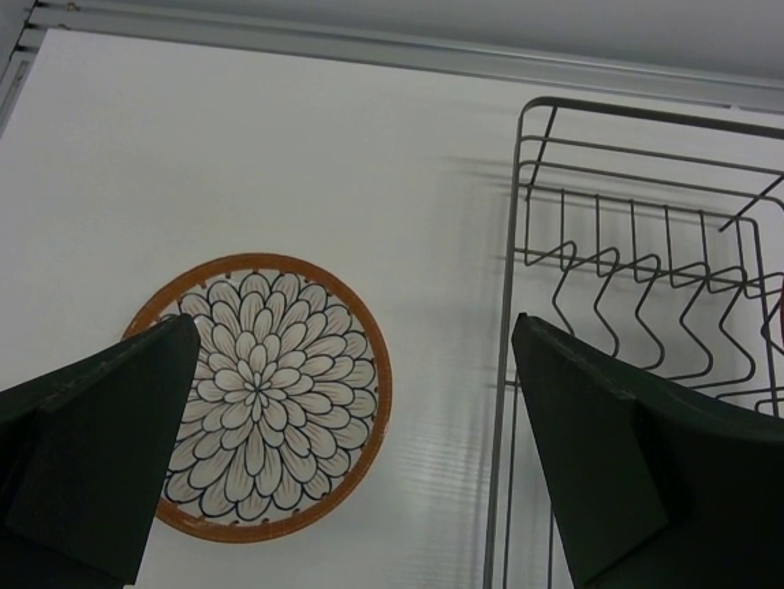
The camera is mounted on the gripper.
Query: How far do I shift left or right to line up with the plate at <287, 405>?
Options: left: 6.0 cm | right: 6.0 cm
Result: left: 6.0 cm
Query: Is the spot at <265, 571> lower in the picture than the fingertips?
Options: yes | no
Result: yes
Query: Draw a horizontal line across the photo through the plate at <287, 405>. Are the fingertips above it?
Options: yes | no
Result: yes
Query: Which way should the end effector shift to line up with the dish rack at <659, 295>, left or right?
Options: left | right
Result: right
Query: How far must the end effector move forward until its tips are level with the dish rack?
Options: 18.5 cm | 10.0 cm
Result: 18.5 cm
